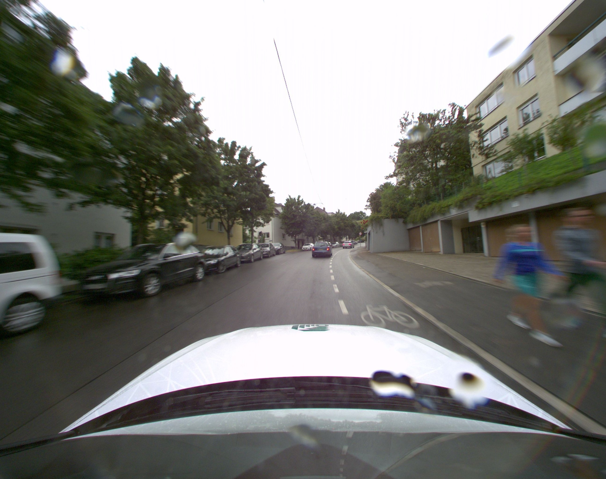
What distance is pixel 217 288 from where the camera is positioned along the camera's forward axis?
7.42 meters

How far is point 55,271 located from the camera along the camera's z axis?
469 centimetres

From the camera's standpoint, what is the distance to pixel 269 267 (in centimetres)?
1320

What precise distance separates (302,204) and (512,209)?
36.9m

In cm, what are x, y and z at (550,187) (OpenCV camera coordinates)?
(950, -196, 885)

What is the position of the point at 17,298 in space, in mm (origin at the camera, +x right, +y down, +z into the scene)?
(-5208, 1077, 4082)

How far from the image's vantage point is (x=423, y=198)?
23.7m

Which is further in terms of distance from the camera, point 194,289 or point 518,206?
point 518,206

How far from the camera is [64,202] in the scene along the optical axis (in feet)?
34.3

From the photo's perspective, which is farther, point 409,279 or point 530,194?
point 530,194

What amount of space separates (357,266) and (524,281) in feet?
30.0

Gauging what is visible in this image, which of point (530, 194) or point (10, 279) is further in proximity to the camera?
point (530, 194)

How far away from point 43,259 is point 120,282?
177cm

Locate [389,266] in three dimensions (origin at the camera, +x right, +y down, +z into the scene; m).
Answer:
(4.16, 1.41, 11.48)

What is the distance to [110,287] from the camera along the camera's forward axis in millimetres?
6031

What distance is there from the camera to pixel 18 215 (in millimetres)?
8824

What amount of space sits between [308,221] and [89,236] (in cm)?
3663

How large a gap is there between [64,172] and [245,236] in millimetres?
25353

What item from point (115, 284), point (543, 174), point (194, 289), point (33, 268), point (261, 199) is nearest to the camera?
point (33, 268)

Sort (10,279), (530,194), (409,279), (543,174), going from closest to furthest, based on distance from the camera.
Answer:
(10,279) → (409,279) → (530,194) → (543,174)

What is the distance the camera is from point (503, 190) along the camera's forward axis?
36.3ft

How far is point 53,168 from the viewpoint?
6602mm

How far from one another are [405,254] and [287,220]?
2674cm
